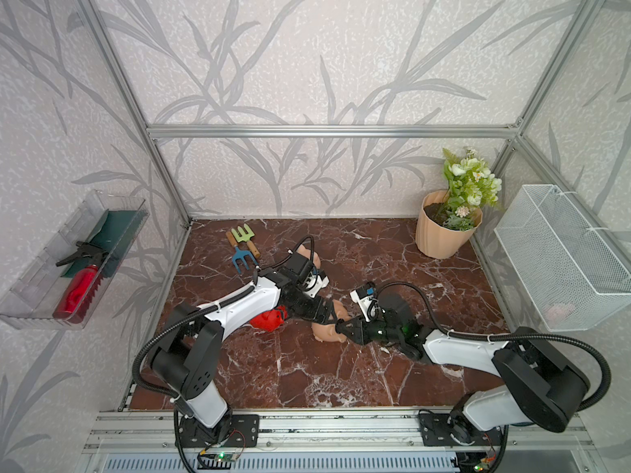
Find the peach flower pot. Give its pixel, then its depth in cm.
(434, 239), 100.4 cm
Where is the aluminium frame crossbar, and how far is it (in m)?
(157, 132), 0.949 m
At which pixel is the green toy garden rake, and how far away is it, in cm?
(246, 237), 115.5 cm
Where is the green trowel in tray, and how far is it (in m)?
(115, 230), 0.769 m
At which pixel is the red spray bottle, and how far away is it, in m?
(78, 294), 0.599 m
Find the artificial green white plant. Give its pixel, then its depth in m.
(472, 186), 0.889 m
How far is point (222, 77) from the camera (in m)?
0.856
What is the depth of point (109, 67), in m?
0.792
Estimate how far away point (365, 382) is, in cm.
82.7
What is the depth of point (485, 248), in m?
1.183
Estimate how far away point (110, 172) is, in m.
0.828
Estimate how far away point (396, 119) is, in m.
0.958
